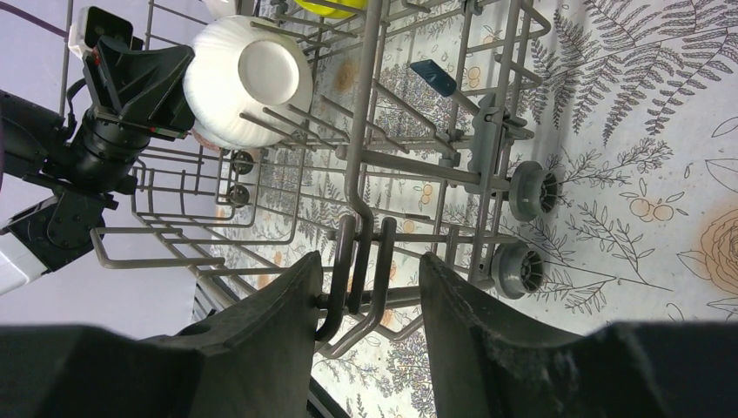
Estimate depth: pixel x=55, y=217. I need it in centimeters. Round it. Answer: That's 36 centimeters.
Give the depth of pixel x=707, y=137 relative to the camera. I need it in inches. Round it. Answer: The camera is 7 inches from pixel x=707, y=137.
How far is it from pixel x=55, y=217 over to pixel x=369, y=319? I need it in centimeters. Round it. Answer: I'd say 38 centimeters.
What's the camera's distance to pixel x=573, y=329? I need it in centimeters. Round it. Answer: Maybe 21 centimeters.
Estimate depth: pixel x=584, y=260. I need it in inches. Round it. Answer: Around 8 inches.
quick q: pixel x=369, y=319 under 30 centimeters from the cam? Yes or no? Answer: yes
